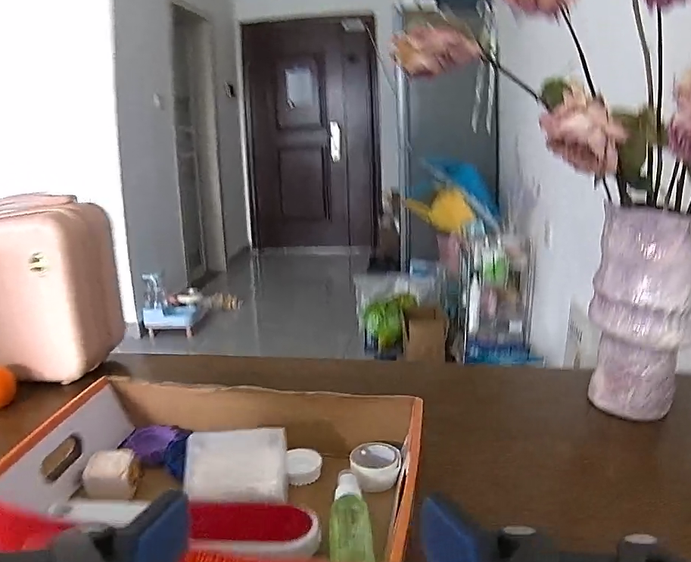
Prompt: What depth does the camera see the tape roll at?
Response: Roughly 1.6 ft.

Prompt: How far off is the green spray bottle from whoever took this picture?
Response: Roughly 1.3 ft.

Prompt: how far away is the red oval case from the camera in this shot
Response: Roughly 1.3 ft.

